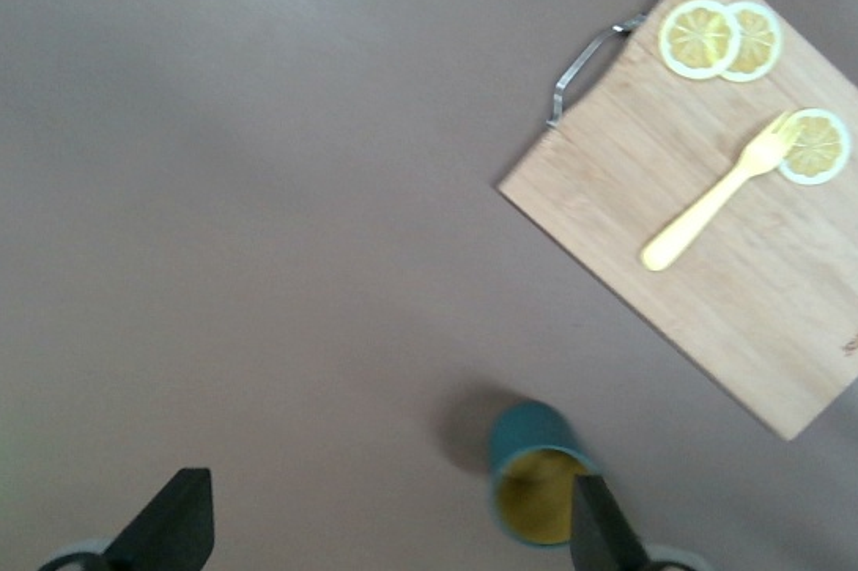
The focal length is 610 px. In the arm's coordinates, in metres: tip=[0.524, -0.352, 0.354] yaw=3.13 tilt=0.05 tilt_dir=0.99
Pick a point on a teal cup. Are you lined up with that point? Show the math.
Teal cup: at (550, 466)
Where the gripper would land: (431, 293)
Offset right in the image ≈ 0.100 m
Offset up in the image ≈ -0.152 m
Image right, in the arm's axes = (cos(yaw), sin(yaw)) = (cos(3.13), sin(3.13)) = (-1.000, 0.012)
Image up, in the arm's axes = (-sin(yaw), cos(yaw)) = (-0.012, -1.000)
Move = offset right × image right + offset up × image up = 0.100 × (-1.000, 0.012) + (-0.152) × (-0.012, -1.000) = (-0.098, 0.153) m
Goal = tip + move = (0.524, -0.352) + (-0.098, 0.153) = (0.426, -0.199) m
Distance to move = √((-0.098)² + 0.153²) = 0.182 m
Lined up (within 0.02 m)? 0.182 ≥ 0.02, so no
